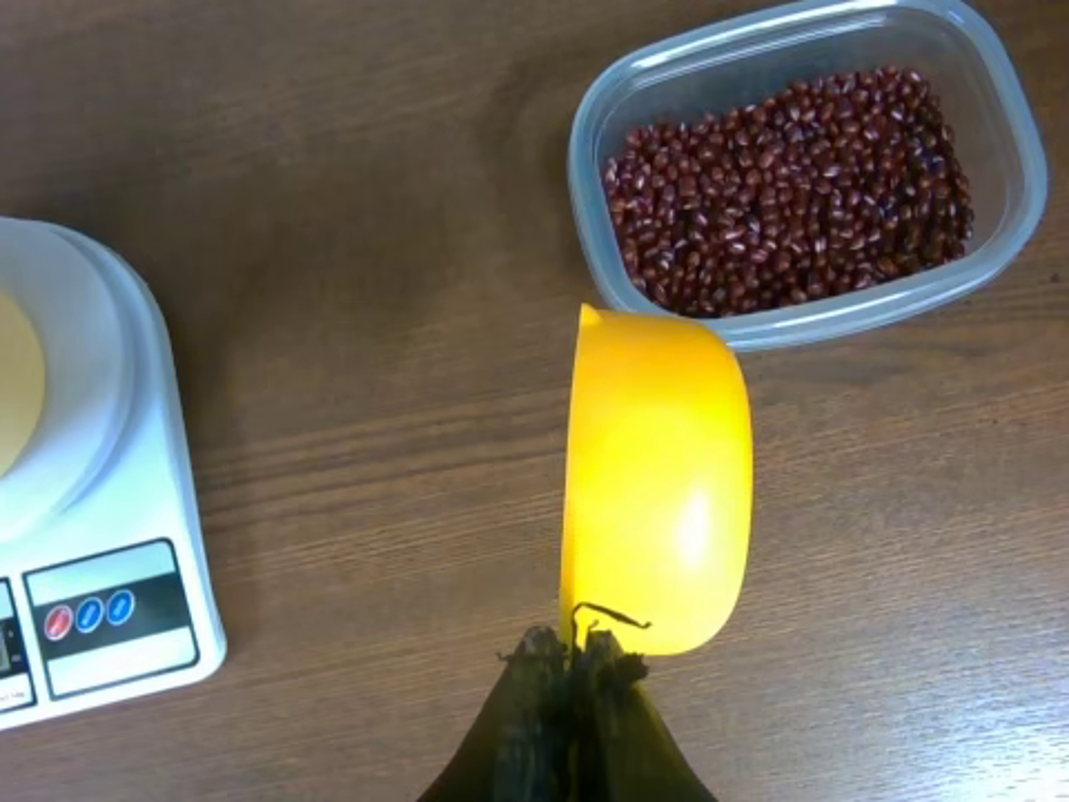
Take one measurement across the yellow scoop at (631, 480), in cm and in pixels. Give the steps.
Real span ≈ 2.7 cm
Edges: (566, 477), (751, 487)
Span in pixels = √((751 − 566)² + (487 − 477)²) = 185 px
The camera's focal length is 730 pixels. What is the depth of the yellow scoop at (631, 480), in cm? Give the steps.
Distance from the camera = focal length × real span ÷ span in pixels = 730 × 2.7 ÷ 185 = 10.7 cm
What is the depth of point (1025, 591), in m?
0.295
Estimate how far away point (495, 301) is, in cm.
33.2
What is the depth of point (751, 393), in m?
0.316
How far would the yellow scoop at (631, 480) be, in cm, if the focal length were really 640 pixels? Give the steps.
Distance from the camera = focal length × real span ÷ span in pixels = 640 × 2.7 ÷ 185 = 9.3 cm
